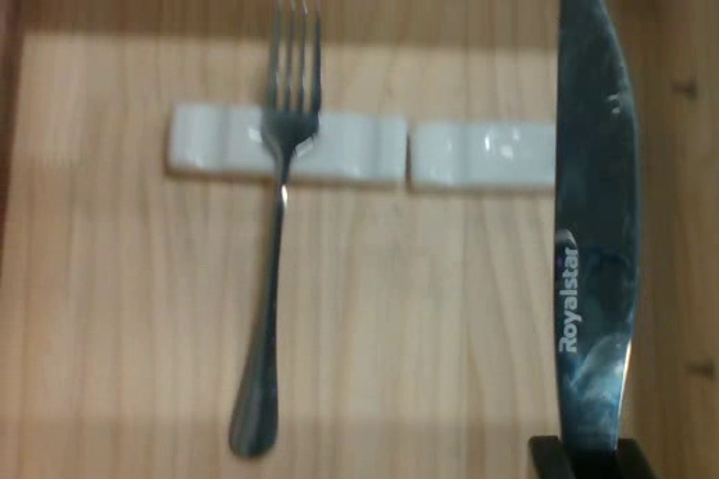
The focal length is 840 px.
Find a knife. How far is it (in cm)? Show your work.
Location: (596, 250)
Edges: (555, 228), (639, 228)
Size in pixels = 639 - 555 = 84 px
Actual size ≈ 1.7 cm
Depth = focal length × actual size / size in pixels = 840 × 1.7 / 84 = 17.0 cm
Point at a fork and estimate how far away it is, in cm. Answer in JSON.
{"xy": [276, 224], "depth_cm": 41.0}
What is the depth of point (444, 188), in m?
0.42
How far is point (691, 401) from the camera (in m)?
0.39
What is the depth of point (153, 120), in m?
0.42
